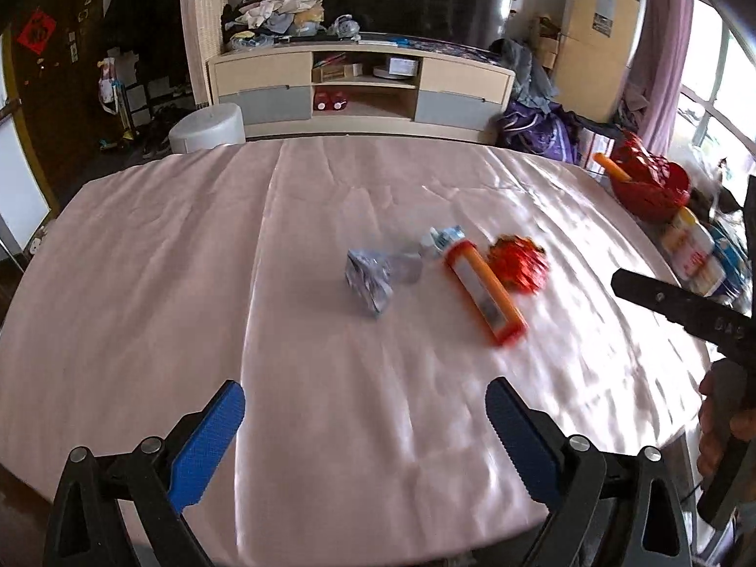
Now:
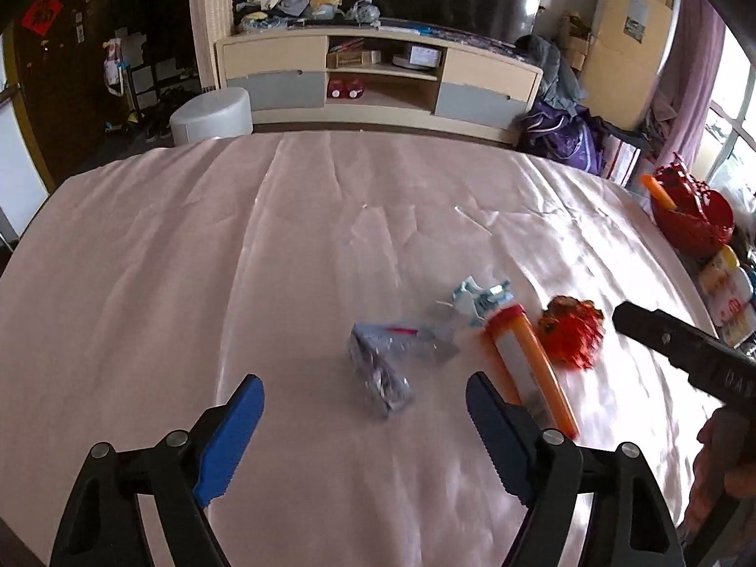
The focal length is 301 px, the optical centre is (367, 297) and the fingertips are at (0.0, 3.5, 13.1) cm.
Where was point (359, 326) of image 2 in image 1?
[352, 252]
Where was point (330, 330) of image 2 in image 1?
[330, 264]
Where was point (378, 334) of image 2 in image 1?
[366, 257]
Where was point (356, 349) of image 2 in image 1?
[351, 270]
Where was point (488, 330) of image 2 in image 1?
[447, 260]
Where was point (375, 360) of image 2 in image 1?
[364, 273]
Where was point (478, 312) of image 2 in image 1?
[439, 248]
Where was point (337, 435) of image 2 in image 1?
[338, 329]
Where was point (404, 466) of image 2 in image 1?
[391, 351]
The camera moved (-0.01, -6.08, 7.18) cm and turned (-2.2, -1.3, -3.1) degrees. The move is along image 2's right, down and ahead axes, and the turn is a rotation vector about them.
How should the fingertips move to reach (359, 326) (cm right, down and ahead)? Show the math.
In image 1: (352, 252)
Lens distortion: small
With the camera's turn undone = (352, 252) rotated by (2.2, 1.3, 3.1) degrees = (362, 240)
Shift in y = 240 - 326 = -86 px
Pixels from centre = 240 - 297 = -57 px
Depth = (focal length · move down - pixels from centre · move ahead) / shift = (301 · (-6.08) - (-57) · 7.18) / (-86) = (-1830.08 - (-409.26)) / (-86) = -1420.82 / (-86) = 16.5 cm
Right of the camera = (x - centre x) · depth / focal length = (359 - 367) · 16.5 / 301 = -0.4 cm
Down from the camera = (y - centre y) · depth / focal length = (326 - 297) · 16.5 / 301 = 1.6 cm
From the fingertips = (right, down, depth) - fingertips = (-0.4, 1.6, 16.5) - (0.0, 3.5, 13.1) = (-0.4, -1.9, 3.4) cm
If I closed now, would that point be between the fingertips? no
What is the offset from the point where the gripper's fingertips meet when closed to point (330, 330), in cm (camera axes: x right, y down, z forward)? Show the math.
In image 1: (330, 264)
Lens distortion: small
With the camera's turn undone = (330, 264) rotated by (2.2, 1.3, 3.1) degrees = (339, 251)
Shift in y = 251 - 330 = -79 px
Pixels from centre = 251 - 297 = -46 px
Depth = (focal length · move down - pixels from centre · move ahead) / shift = (301 · (-6.08) - (-46) · 7.18) / (-79) = (-1830.08 - (-330.28)) / (-79) = -1499.8 / (-79) = 19.0 cm
Right of the camera = (x - centre x) · depth / focal length = (330 - 367) · 19.0 / 301 = -2.3 cm
Down from the camera = (y - centre y) · depth / focal length = (330 - 297) · 19.0 / 301 = 2.1 cm
From the fingertips = (right, down, depth) - fingertips = (-2.3, 2.1, 19.0) - (0.0, 3.5, 13.1) = (-2.3, -1.4, 5.9) cm
If I closed now, would that point be between the fingertips? no
